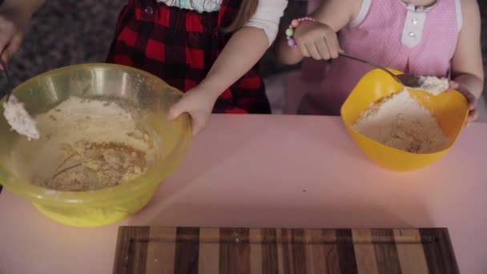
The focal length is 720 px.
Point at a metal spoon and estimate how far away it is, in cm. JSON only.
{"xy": [398, 78], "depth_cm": 106.7}
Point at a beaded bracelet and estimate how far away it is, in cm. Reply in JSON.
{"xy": [292, 28], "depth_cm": 114.0}
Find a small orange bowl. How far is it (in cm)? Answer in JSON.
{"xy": [384, 87], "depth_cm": 108.9}
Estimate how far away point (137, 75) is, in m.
0.99
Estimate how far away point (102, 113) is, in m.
1.01
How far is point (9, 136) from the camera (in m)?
0.91
